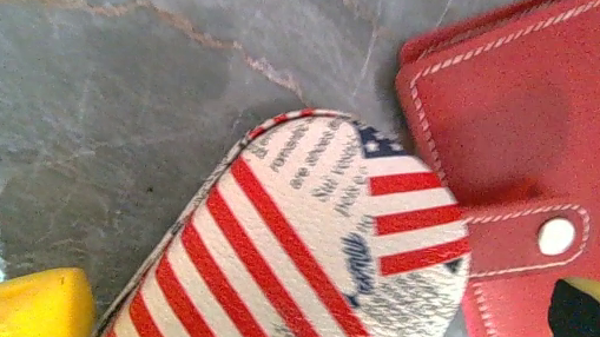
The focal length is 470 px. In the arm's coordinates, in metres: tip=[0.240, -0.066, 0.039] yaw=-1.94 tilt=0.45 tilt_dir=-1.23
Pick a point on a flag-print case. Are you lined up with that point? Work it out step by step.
Flag-print case: at (284, 260)
Spot straight below the gripper: (318, 303)
Error right in the picture ≈ -0.007 m
Error up in the picture ≈ 0.010 m
Picture right, in the arm's axes = (cos(yaw), sin(yaw)) = (cos(-1.94), sin(-1.94)) = (-0.361, -0.933)
Picture up, in the arm's axes = (-sin(yaw), cos(yaw)) = (0.933, -0.361)
Move = error right × picture right + error up × picture up = -0.007 × (-0.361, -0.933) + 0.010 × (0.933, -0.361) = (0.012, 0.003) m
Target = tip + move = (0.240, -0.066) + (0.012, 0.003) = (0.252, -0.063) m
Length of the move = √(0.012² + 0.003²) = 0.012 m
Lined up (within 0.02 m)? 0.012 < 0.02, so yes
